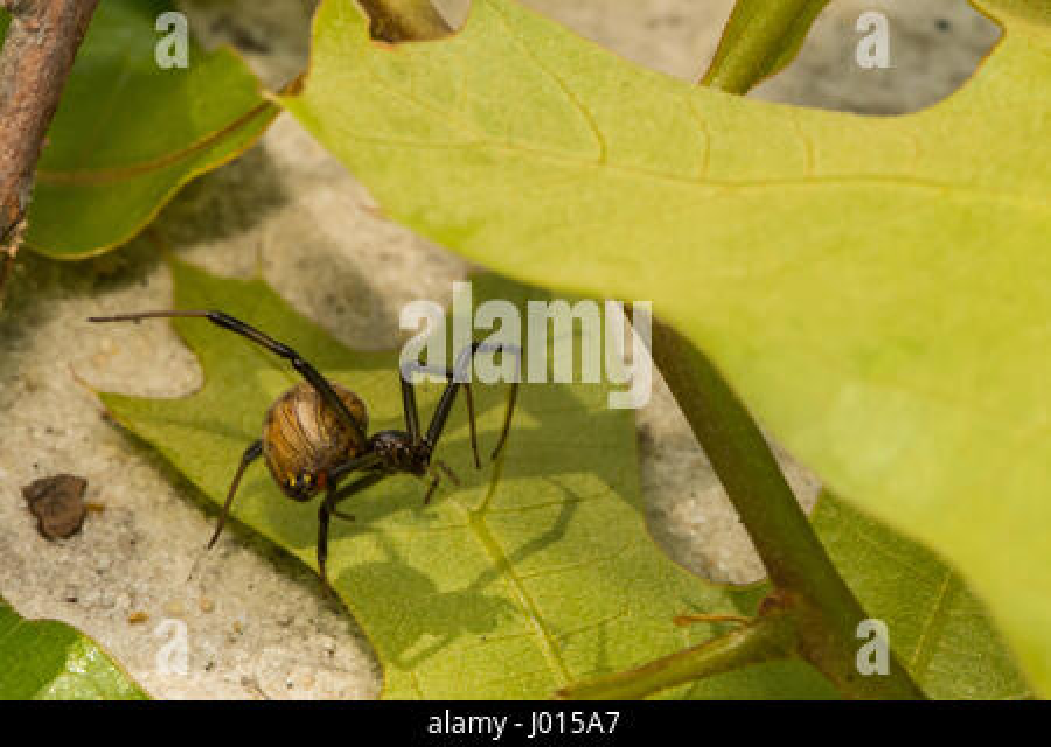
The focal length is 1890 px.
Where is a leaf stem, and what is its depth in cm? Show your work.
Position in the image: (774, 521)
Opposite edges: (662, 325), (877, 694)
Size in the image = √((877 − 662)² + (694 − 325)²) = 427 px
Physical size ≈ 3.5 cm
Depth = focal length × physical size / size in the image = 1890 × 3.5 / 427 = 15.5 cm
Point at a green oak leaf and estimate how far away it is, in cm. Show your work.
Position in the image: (463, 552)
Opposite edges: (99, 327), (827, 692)
Size in the image = √((827 − 99)² + (692 − 327)²) = 814 px
Physical size ≈ 7.6 cm
Depth = focal length × physical size / size in the image = 1890 × 7.6 / 814 = 17.6 cm
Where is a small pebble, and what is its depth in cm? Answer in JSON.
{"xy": [57, 505], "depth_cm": 18.1}
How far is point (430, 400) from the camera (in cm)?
19.6
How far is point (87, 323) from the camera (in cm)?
19.9
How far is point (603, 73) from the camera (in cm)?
14.7
